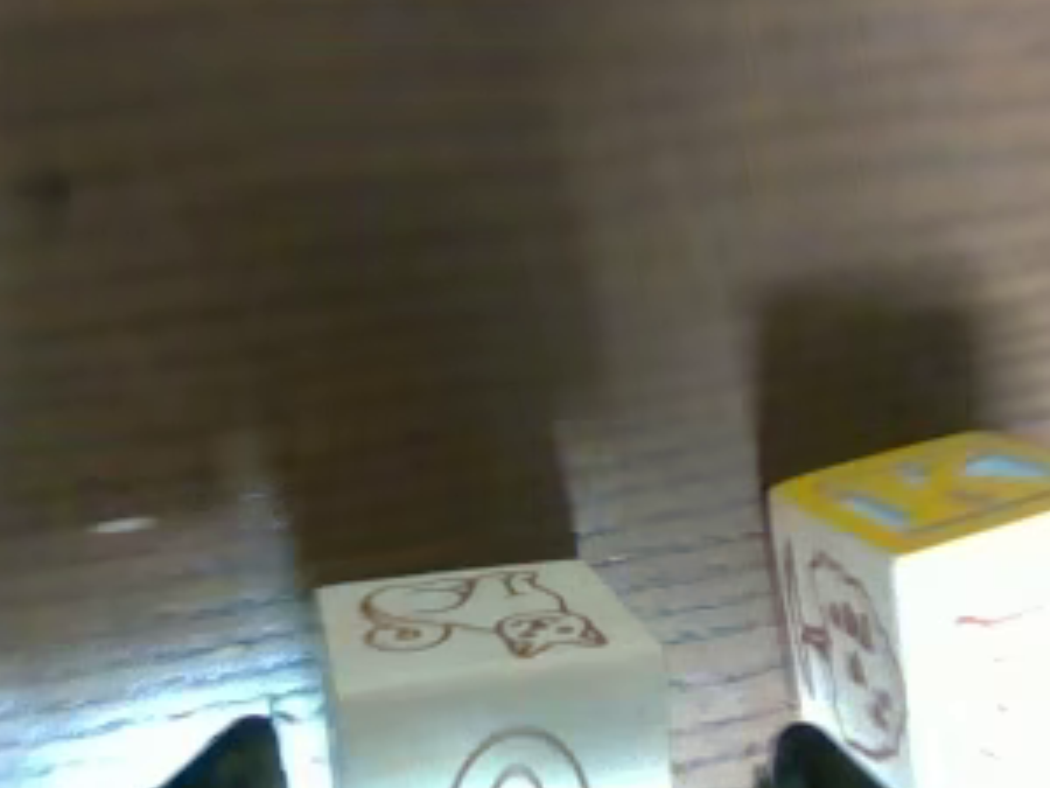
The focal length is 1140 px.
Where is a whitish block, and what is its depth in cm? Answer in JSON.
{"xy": [498, 670], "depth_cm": 9.9}
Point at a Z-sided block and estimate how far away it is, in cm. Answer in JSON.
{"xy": [974, 576], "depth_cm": 10.8}
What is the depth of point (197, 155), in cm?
11.7
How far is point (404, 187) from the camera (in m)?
0.12
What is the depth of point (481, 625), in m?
0.11
